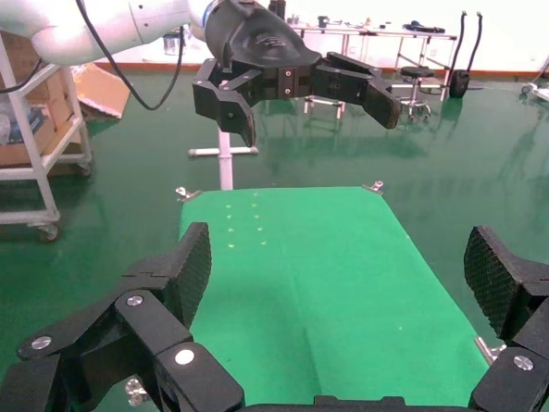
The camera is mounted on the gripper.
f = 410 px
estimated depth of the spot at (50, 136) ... 204.5 cm
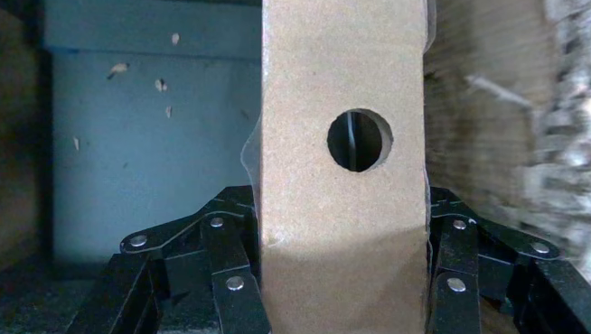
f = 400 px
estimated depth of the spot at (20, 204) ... 29.8 cm
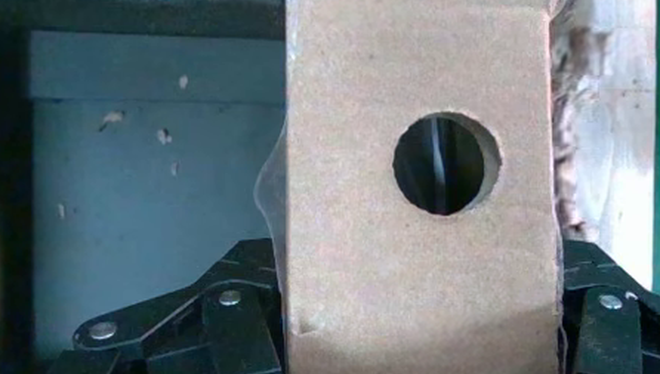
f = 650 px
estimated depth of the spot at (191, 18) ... 35.9 cm
